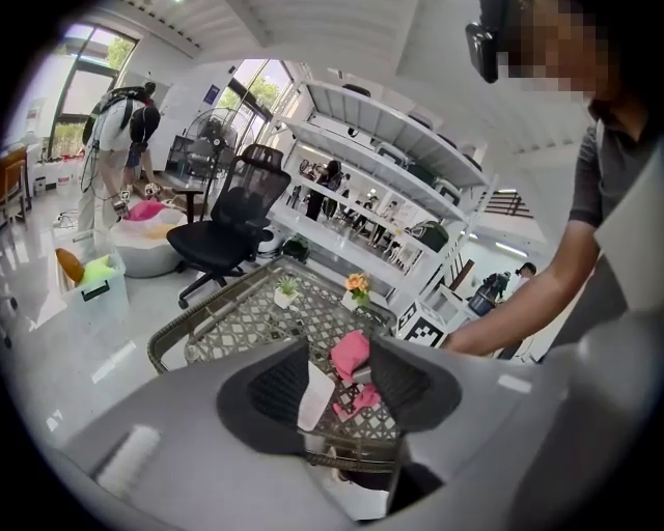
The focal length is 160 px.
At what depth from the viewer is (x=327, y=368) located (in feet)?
1.11

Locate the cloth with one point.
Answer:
(351, 353)

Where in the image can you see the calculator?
(314, 394)

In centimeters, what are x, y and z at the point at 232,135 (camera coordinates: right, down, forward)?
(-279.2, -349.1, 305.3)

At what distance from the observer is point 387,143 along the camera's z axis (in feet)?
3.84

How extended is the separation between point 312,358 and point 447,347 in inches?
11.72

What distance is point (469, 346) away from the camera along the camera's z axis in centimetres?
18.8

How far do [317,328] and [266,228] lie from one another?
4.643ft

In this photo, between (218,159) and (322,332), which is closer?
(322,332)

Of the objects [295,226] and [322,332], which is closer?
[322,332]

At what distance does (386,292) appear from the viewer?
85.61 inches

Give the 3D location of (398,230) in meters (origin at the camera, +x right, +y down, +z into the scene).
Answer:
(0.523, -0.265, 1.210)

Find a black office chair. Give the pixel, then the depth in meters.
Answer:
(224, 224), 1.048 meters

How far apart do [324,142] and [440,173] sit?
4.374 feet

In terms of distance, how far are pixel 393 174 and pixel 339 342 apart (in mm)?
1343

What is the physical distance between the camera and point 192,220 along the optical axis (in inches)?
34.02

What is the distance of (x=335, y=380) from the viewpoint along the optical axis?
32.0cm

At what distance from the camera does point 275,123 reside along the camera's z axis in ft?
3.31

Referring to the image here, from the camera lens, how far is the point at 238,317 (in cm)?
33.5

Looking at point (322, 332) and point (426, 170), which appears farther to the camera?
point (426, 170)
